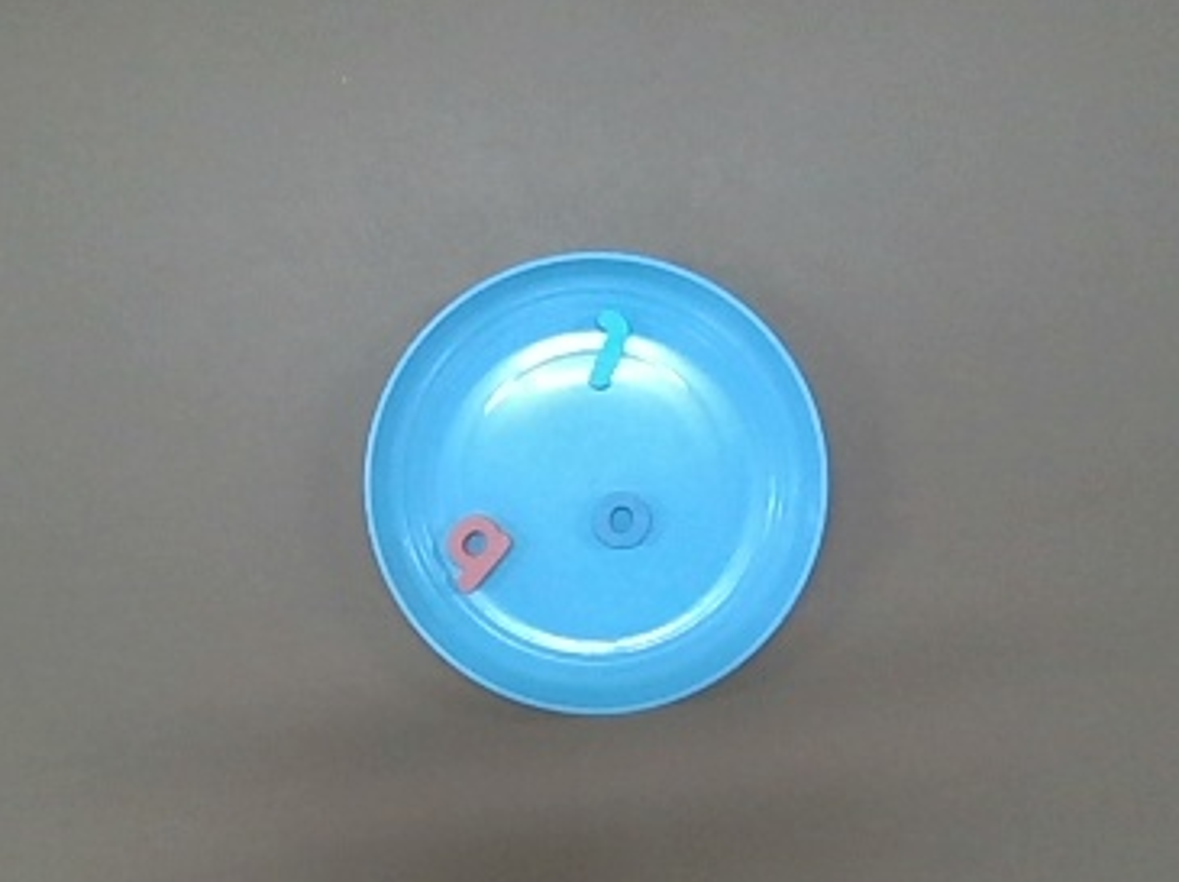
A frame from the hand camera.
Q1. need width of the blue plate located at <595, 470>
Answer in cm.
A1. Roughly 19.7 cm

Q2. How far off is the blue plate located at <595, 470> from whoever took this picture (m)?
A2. Roughly 0.553 m

